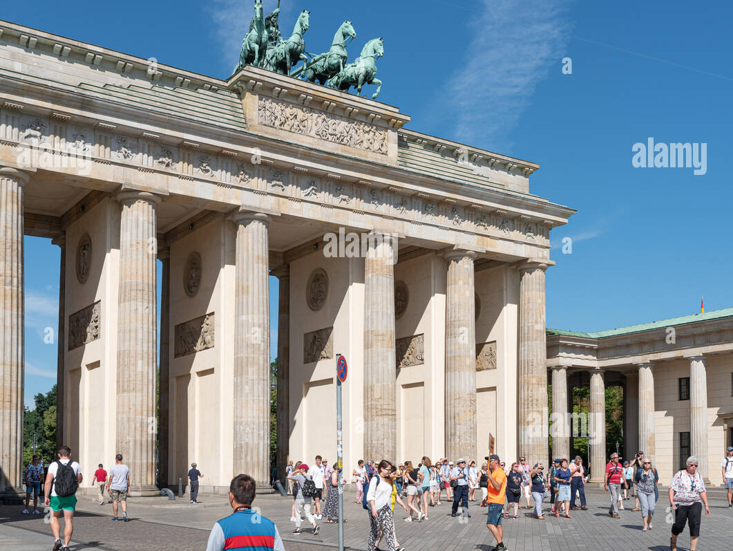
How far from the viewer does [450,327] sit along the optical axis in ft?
141

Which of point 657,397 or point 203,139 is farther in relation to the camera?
point 657,397

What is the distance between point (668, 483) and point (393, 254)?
70.2 ft

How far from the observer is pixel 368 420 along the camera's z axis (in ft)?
130

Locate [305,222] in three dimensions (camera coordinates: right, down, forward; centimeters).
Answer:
(-260, -225, 3859)

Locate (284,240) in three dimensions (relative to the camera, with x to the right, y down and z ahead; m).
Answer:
(-3.89, -1.65, 43.42)

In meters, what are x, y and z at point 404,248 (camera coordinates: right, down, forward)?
(1.88, -1.33, 45.08)

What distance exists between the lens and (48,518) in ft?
74.1

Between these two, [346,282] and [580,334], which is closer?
[346,282]

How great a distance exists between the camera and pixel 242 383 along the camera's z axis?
116 feet

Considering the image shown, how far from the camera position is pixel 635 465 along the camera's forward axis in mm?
36138

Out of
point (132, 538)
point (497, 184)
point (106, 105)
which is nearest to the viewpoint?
point (132, 538)

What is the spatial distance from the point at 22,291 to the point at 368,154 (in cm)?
1669

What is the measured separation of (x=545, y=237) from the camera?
152ft

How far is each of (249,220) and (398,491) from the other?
13.1 metres

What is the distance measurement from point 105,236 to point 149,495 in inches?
387

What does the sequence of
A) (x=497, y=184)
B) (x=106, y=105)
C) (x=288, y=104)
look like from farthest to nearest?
(x=497, y=184)
(x=288, y=104)
(x=106, y=105)

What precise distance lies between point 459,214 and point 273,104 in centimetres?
1053

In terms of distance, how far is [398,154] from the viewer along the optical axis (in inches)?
1673

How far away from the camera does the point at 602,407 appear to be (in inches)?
2058

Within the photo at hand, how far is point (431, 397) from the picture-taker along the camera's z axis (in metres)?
43.1

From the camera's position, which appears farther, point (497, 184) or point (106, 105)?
point (497, 184)

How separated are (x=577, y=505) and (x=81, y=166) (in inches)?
839
